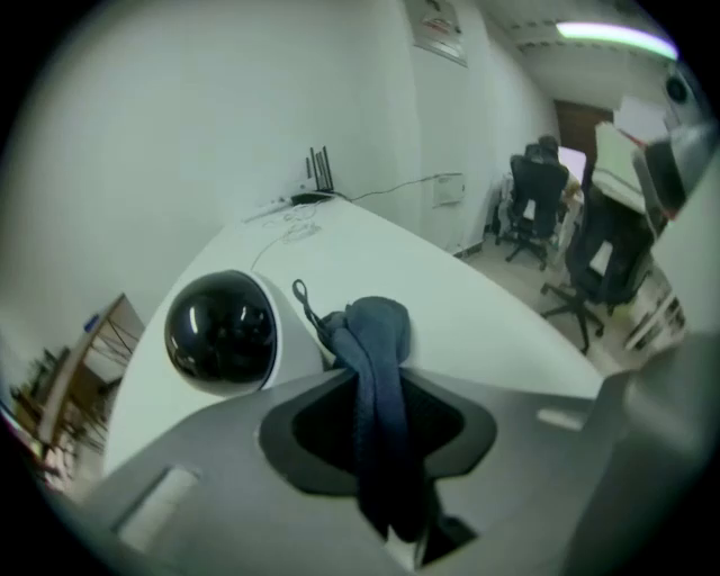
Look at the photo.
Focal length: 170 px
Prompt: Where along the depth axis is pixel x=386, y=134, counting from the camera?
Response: 30.1 inches.

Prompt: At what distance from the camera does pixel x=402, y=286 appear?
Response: 8.0 inches.

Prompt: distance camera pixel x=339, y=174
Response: 31.8 inches.

